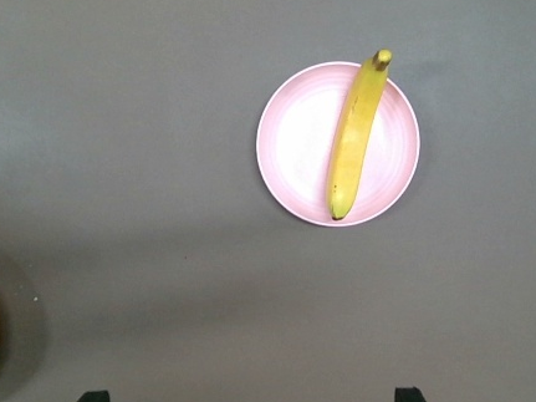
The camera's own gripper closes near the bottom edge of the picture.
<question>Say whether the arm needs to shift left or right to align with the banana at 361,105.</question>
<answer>right</answer>
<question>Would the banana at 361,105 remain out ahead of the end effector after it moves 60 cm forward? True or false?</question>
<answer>false</answer>
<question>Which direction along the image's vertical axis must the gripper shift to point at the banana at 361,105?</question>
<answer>up</answer>
